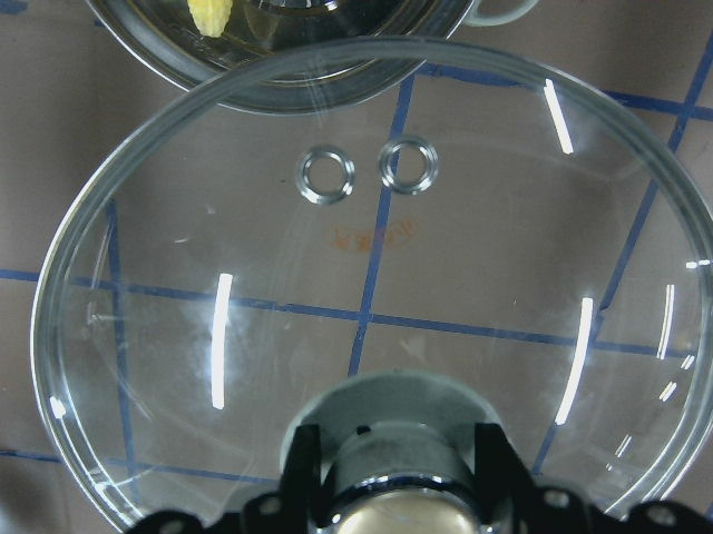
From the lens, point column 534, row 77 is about 204 mm away.
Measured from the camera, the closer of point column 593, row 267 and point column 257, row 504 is point column 257, row 504.
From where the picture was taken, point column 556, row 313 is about 507 mm away.
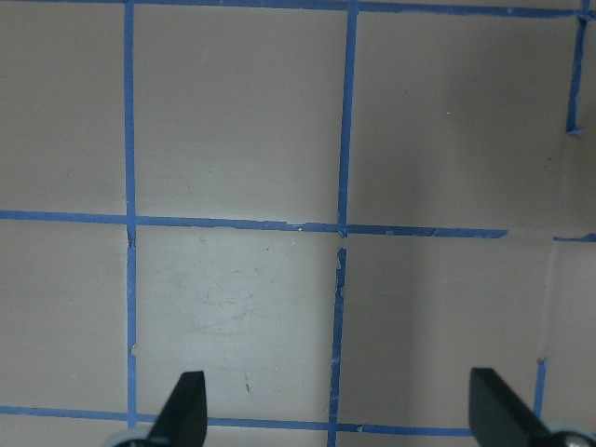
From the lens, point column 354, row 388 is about 508 mm away.
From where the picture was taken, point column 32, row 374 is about 512 mm away.
